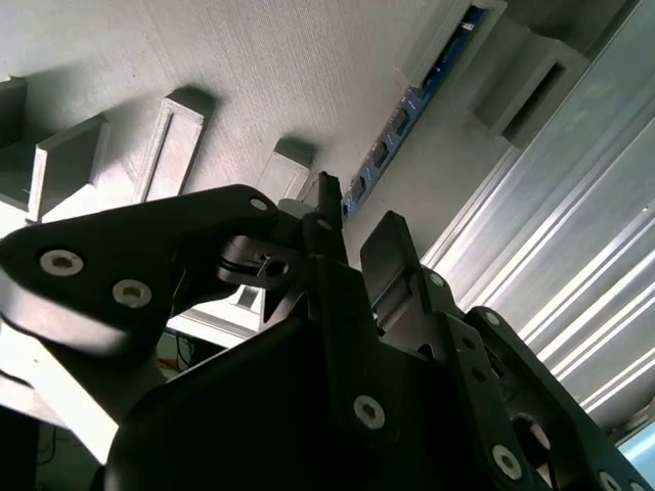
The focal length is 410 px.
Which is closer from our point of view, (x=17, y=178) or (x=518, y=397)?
(x=518, y=397)

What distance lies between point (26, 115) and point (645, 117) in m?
0.267

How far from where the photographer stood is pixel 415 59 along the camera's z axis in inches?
5.65

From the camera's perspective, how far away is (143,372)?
0.071 m

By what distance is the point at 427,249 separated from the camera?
205mm

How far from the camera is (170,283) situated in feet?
0.253

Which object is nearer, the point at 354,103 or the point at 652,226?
the point at 354,103

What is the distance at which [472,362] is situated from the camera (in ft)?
0.291

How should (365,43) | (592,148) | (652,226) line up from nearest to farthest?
(365,43), (592,148), (652,226)

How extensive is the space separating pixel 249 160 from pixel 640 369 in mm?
268

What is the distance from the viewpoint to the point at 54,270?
68 millimetres

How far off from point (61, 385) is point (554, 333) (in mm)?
251

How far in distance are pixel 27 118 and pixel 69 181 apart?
3.7 cm

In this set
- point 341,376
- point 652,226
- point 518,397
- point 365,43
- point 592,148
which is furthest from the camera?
point 652,226

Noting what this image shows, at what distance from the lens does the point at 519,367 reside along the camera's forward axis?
10.7 cm

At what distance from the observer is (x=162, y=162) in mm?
173

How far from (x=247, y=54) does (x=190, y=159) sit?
0.160ft

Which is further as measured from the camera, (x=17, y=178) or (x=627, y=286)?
(x=627, y=286)

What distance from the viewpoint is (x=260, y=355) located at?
2.95 inches

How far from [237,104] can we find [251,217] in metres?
0.082

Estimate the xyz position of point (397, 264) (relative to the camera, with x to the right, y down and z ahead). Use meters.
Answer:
(0.023, 0.007, 0.130)

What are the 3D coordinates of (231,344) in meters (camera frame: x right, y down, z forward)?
(-0.059, 0.064, 0.252)

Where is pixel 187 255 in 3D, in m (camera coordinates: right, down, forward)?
(-0.032, 0.003, 0.092)
